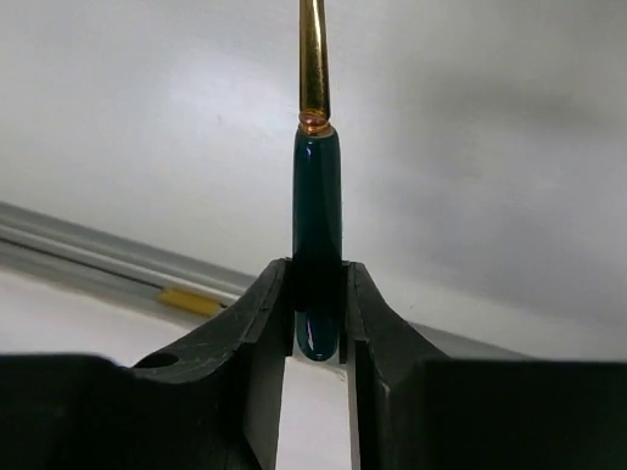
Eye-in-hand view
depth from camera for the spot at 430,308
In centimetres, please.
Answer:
Approx. 25cm.
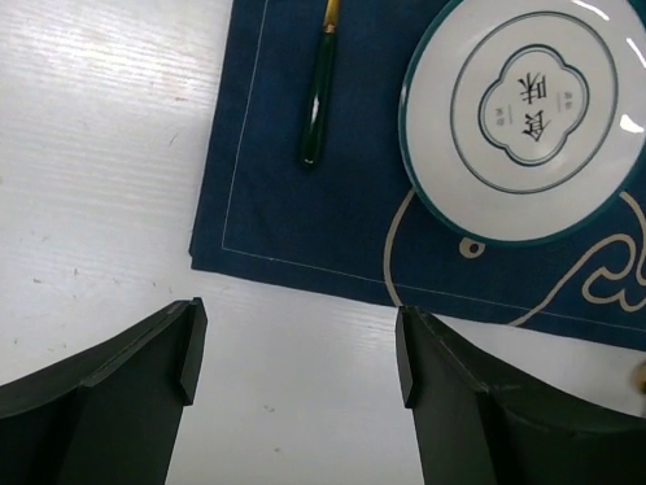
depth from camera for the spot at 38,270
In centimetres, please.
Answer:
Approx. 33cm.
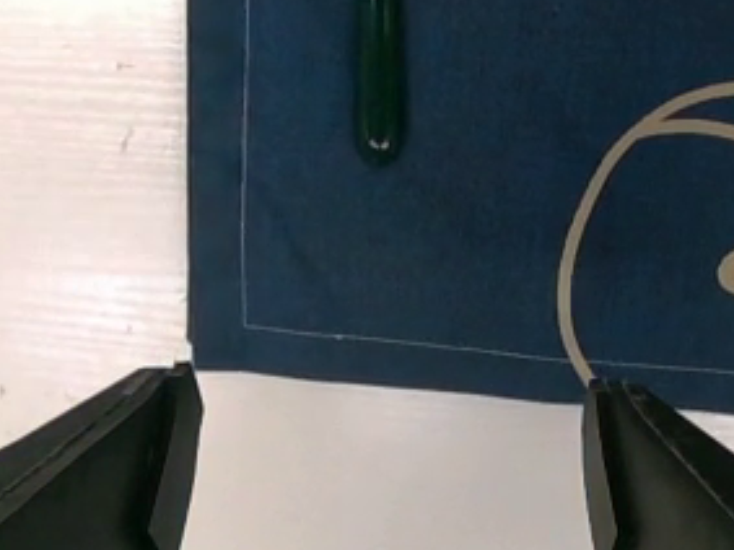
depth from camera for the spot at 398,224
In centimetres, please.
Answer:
Approx. 35cm.
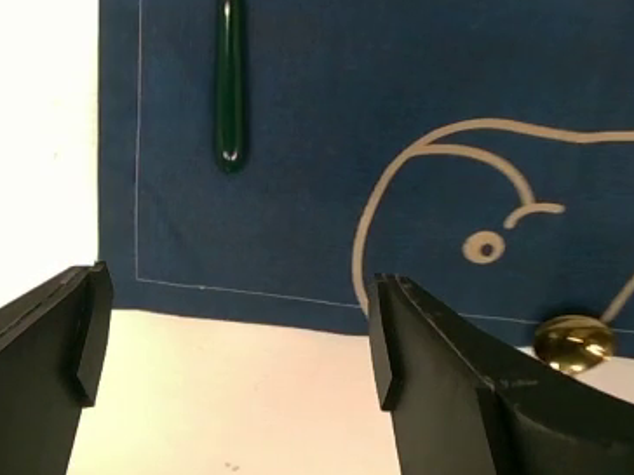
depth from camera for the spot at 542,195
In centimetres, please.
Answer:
Approx. 35cm.
